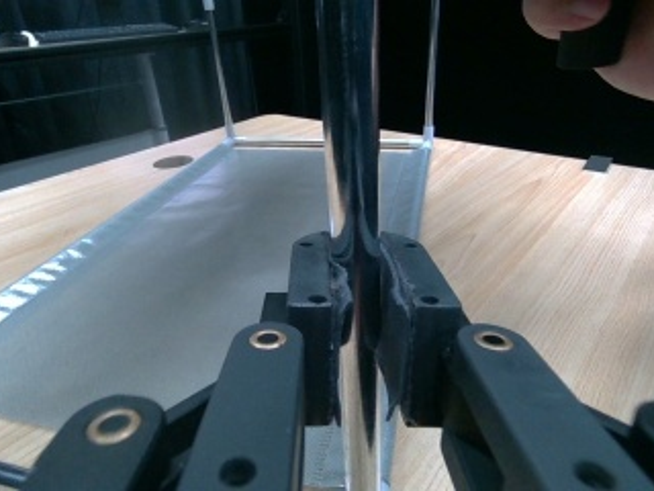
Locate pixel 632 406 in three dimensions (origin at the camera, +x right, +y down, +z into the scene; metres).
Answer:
(0.137, 0.072, 0.203)

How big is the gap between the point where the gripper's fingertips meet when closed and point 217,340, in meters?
0.160

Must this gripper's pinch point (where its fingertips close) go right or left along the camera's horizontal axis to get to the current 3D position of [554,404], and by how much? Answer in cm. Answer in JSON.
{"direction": "right", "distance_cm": 2.4}

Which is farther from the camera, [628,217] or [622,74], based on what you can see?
[628,217]

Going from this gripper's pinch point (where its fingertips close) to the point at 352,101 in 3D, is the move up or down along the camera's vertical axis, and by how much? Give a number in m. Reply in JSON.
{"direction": "up", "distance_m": 0.033}

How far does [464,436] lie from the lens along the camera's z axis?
0.072 m

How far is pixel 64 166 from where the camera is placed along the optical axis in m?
1.599

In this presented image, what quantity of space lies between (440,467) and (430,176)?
33.3 centimetres

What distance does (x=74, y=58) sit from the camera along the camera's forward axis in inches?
45.61

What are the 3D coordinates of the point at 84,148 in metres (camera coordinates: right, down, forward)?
(-0.939, -0.377, 1.681)

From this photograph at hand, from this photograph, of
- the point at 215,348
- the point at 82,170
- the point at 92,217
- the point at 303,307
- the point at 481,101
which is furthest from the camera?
the point at 481,101

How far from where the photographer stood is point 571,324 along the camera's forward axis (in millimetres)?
253

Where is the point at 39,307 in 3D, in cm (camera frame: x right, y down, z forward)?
(-19.0, 4.1, 28.6)

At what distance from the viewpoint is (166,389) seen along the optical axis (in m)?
0.220

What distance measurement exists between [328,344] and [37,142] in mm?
1950

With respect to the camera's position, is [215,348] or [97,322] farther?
[97,322]

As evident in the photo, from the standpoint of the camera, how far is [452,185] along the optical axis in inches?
17.42

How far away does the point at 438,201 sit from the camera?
40.8 centimetres

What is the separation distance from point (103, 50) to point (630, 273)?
132.1cm

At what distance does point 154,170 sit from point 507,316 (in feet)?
1.406

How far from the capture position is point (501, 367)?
6.6 centimetres

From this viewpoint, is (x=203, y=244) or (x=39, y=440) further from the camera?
(x=203, y=244)

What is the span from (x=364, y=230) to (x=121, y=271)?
0.286 meters

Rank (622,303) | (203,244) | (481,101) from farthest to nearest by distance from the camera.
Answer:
1. (481,101)
2. (203,244)
3. (622,303)

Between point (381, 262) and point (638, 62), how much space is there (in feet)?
0.526

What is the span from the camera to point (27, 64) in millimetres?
1111

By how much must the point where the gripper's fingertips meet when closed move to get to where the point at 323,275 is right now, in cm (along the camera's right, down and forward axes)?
(-0.6, -0.2, -2.6)
